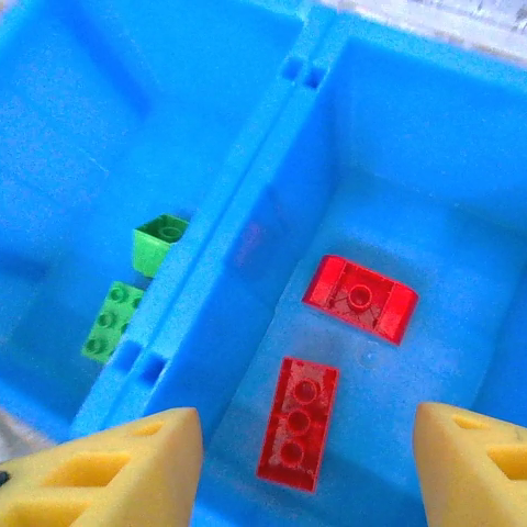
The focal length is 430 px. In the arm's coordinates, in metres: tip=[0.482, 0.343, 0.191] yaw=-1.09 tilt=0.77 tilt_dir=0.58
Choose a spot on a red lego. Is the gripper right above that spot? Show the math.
Red lego: at (300, 414)
Going straight down, the gripper lands at: (332, 414)
Error right in the image ≈ -0.017 m
Error up in the image ≈ 0.000 m
Image right, in the arm's axes = (cos(yaw), sin(yaw)) = (cos(-1.09), sin(-1.09)) = (0.462, -0.887)
Image up, in the arm's axes = (-sin(yaw), cos(yaw)) = (0.887, 0.462)
Move = error right × image right + error up × image up = -0.017 × (0.462, -0.887) + 0.000 × (0.887, 0.462) = (-0.008, 0.015) m
Goal = tip + move = (0.482, 0.343) + (-0.008, 0.015) = (0.474, 0.358) m
Length of the move = √((-0.008)² + 0.015²) = 0.017 m
Lined up (within 0.02 m)? 0.017 < 0.02, so yes
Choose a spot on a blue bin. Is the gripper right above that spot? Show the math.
Blue bin: at (483, 181)
Going straight down, the gripper lands at: (332, 414)
Error right in the image ≈ 0.088 m
Error up in the image ≈ 0.120 m
Image right, in the arm's axes = (cos(yaw), sin(yaw)) = (cos(-1.09), sin(-1.09)) = (0.462, -0.887)
Image up, in the arm's axes = (-sin(yaw), cos(yaw)) = (0.887, 0.462)
Move = error right × image right + error up × image up = 0.088 × (0.462, -0.887) + 0.120 × (0.887, 0.462) = (0.147, -0.023) m
Goal = tip + move = (0.482, 0.343) + (0.147, -0.023) = (0.629, 0.320) m
Length of the move = √(0.147² + (-0.023)²) = 0.149 m
Lined up (within 0.02 m)? 0.149 ≥ 0.02, so no
